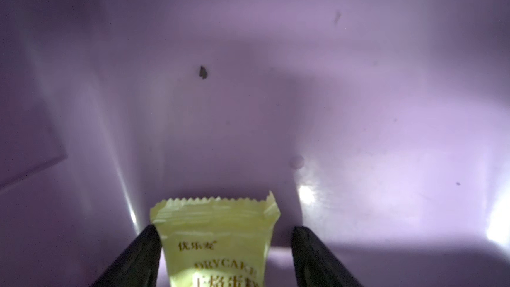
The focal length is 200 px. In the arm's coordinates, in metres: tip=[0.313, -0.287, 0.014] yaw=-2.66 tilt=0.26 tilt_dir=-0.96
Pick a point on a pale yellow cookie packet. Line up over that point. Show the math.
Pale yellow cookie packet: at (217, 248)
Where the gripper would land: (227, 239)
Offset right in the picture ≈ -0.004 m
Offset up in the picture ≈ 0.005 m (measured in the arm's xy plane; from this camera angle, the point appears below the landing spot)
Picture right, in the arm's axes = (cos(yaw), sin(yaw)) = (cos(-2.66), sin(-2.66)) = (-0.886, -0.463)
Picture up, in the arm's axes = (-sin(yaw), cos(yaw)) = (0.463, -0.886)
Move = offset right × picture right + offset up × picture up = -0.004 × (-0.886, -0.463) + 0.005 × (0.463, -0.886) = (0.006, -0.003) m
Target = tip + move = (0.313, -0.287) + (0.006, -0.003) = (0.319, -0.290) m
Distance to move = √(0.006² + (-0.003)²) = 0.007 m
Lined up before moving (within 0.02 m)? 0.007 < 0.02, so yes
